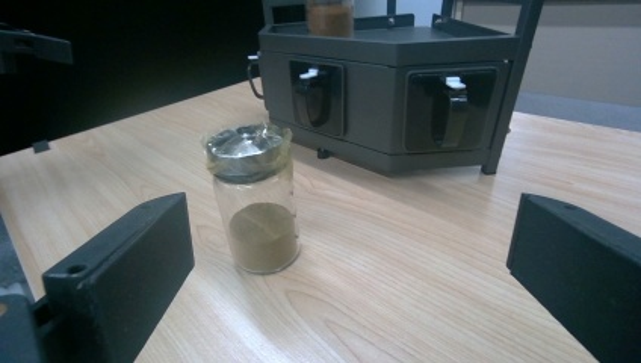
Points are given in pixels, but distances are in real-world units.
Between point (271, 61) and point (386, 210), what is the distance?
262 millimetres

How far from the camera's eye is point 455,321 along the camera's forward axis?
234 mm

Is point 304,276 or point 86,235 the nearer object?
point 304,276

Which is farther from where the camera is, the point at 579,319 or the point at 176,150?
the point at 176,150

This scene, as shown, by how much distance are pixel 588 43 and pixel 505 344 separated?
1.572 metres

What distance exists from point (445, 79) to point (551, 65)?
144.3cm

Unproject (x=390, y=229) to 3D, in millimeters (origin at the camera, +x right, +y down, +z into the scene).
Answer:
(70, 47, 326)

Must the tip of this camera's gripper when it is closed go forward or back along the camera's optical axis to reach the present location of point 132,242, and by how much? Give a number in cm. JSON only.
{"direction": "back", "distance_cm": 4.5}

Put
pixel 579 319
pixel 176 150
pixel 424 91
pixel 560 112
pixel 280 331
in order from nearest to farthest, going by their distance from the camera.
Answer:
pixel 579 319
pixel 280 331
pixel 424 91
pixel 176 150
pixel 560 112

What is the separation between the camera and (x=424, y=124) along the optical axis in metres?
0.352

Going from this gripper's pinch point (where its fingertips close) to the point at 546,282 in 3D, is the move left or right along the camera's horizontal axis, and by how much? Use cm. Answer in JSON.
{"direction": "right", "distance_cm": 4.8}

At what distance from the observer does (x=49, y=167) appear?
50.6cm

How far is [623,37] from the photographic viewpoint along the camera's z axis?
4.042 ft

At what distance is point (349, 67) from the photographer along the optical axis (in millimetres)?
358

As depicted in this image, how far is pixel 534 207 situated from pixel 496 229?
262 mm

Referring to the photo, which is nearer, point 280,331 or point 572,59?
point 280,331

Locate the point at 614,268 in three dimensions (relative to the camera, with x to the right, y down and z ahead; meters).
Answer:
(0.058, 0.017, 0.064)

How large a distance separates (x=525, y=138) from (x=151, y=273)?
1.758 ft

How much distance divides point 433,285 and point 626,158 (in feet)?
1.153

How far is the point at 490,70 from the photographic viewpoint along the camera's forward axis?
0.314 meters

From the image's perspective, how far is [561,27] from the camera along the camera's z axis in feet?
4.331

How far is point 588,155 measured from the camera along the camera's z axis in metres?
0.427

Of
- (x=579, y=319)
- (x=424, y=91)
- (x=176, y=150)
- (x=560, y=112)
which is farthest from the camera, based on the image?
(x=560, y=112)

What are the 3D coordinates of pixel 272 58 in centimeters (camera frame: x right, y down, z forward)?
(-6.4, -16.8, 44.7)

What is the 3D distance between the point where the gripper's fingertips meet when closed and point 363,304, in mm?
166

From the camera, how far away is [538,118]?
1.763 ft

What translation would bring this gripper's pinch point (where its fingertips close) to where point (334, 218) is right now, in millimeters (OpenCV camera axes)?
(7, 33, 234)
